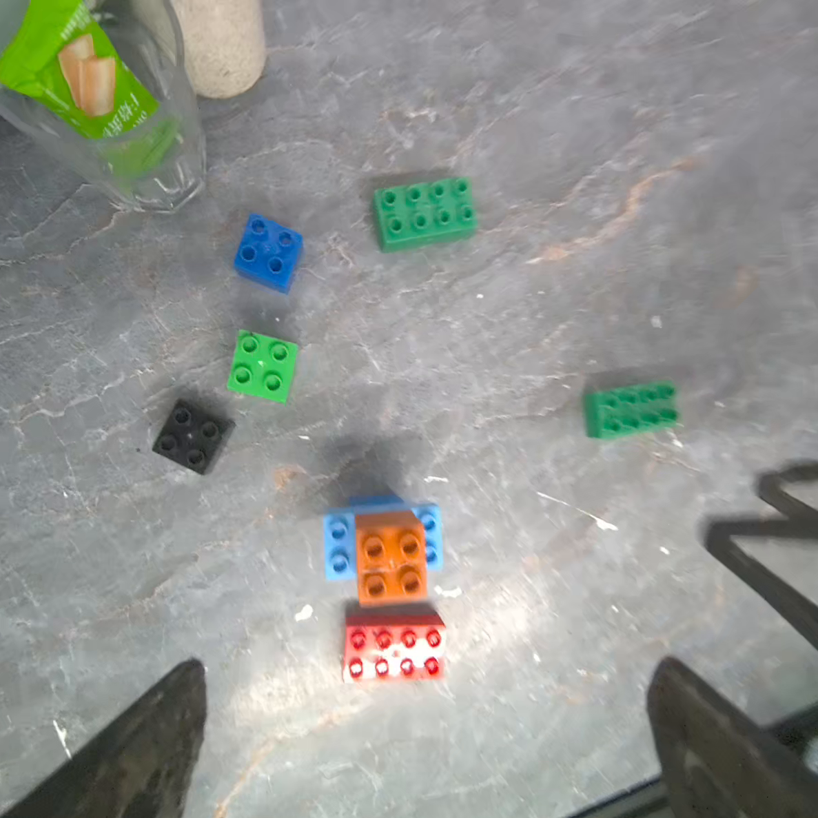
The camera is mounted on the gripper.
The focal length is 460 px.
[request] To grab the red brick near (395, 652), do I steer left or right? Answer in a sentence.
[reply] In the photo, the red brick near (395, 652) is found to the left of the gripper.
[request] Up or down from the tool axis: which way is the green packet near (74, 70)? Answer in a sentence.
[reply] To aim directly at the green packet near (74, 70), the end effector must shift, in its own frame, up.
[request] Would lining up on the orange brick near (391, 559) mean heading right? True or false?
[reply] False
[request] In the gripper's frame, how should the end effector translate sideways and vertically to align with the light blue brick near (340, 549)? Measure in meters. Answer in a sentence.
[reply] Aligning the claw with the light blue brick near (340, 549) in gripper coordinates takes 0.044 m to the left and 0.081 m down.
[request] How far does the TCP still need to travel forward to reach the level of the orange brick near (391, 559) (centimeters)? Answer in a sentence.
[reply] The remaining forward travel before the fingers are even with the orange brick near (391, 559) is 10.0 cm.
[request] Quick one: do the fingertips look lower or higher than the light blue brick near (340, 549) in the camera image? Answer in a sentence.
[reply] The fingertips are lower in the camera image.
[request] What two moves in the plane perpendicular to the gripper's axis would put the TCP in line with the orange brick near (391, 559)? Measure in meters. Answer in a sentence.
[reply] In the end effector's frame, pointing the fingers straight at the orange brick near (391, 559) calls for a shift of 0.014 m to the left and 0.062 m down.
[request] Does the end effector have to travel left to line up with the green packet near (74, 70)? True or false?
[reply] True
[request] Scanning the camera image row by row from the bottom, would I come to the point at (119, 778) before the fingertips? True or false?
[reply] True.
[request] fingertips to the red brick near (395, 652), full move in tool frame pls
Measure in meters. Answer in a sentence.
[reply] In the end effector's own frame, reaching the red brick near (395, 652) takes a move of 0.017 m to the left, 0.166 m down and 0.135 m forward.
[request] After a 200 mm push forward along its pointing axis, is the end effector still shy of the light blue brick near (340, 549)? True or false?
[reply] False
